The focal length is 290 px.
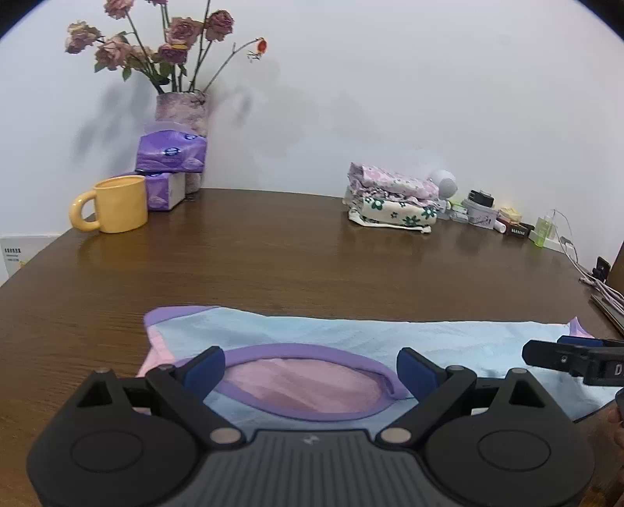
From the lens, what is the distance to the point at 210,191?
64.5 centimetres

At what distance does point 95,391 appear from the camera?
6.8 centimetres

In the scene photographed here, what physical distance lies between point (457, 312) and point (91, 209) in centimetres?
81.2

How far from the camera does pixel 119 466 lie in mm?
40

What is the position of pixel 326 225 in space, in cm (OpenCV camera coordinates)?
(2.6, -10.2, 51.5)

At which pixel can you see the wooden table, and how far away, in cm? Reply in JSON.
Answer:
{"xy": [293, 265], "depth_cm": 36.0}

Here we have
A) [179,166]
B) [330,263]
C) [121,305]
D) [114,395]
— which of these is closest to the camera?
[114,395]

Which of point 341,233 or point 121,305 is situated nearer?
point 121,305

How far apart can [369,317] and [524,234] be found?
0.816 meters

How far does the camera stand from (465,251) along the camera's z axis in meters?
0.515

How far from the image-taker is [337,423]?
164mm

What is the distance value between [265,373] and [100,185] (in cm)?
43.6

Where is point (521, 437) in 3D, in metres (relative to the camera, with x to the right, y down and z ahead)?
(0.048, 0.036, 0.047)

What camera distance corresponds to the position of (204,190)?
0.645 metres

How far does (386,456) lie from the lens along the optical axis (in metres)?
0.051

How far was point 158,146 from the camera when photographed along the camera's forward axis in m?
0.430

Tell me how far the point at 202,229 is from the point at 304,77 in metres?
0.478

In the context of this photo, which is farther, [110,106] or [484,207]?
[484,207]
